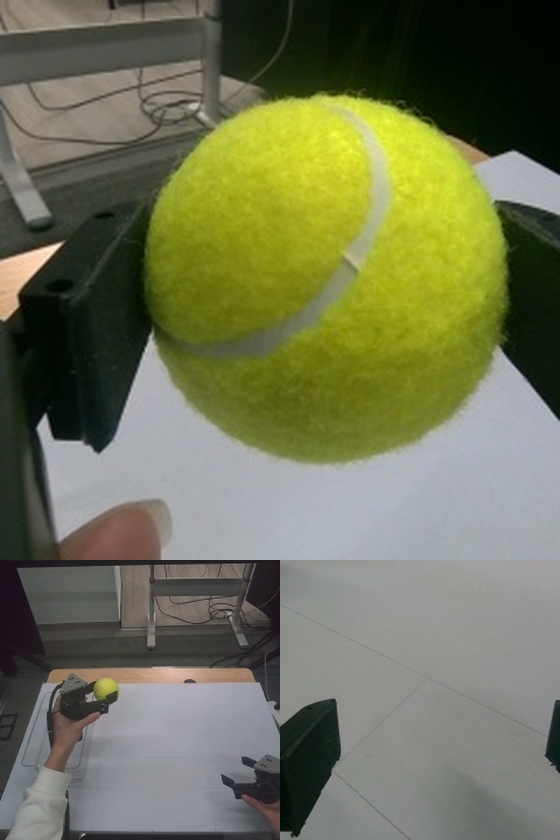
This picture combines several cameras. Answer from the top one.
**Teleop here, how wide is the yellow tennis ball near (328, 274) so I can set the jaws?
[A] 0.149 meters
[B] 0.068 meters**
B

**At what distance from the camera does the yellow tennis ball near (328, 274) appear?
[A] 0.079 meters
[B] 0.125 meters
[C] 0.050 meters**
A

